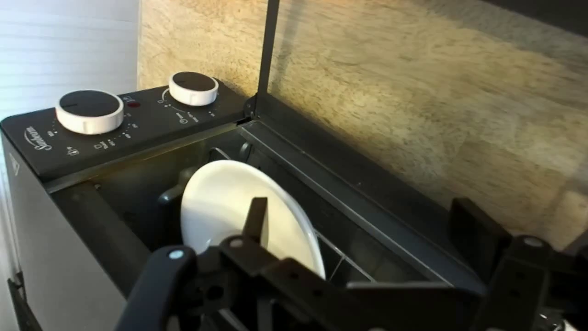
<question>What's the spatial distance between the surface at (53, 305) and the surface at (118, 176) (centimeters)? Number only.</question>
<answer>12.1</answer>
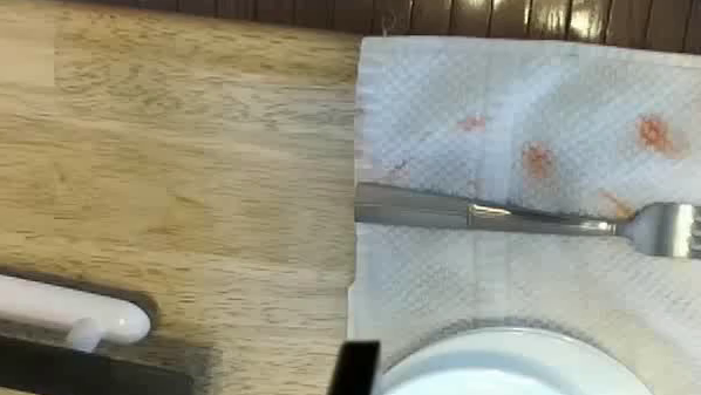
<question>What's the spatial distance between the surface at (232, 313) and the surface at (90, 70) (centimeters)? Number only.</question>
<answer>13.3</answer>
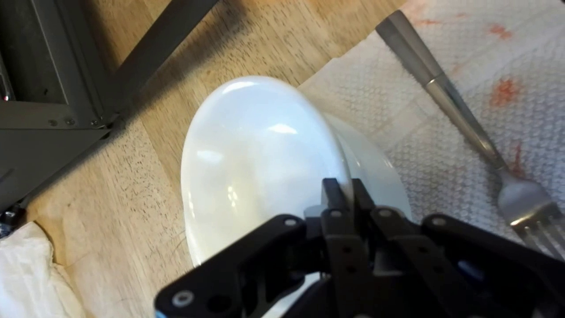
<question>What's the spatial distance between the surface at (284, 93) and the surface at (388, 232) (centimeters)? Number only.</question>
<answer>9.5</answer>
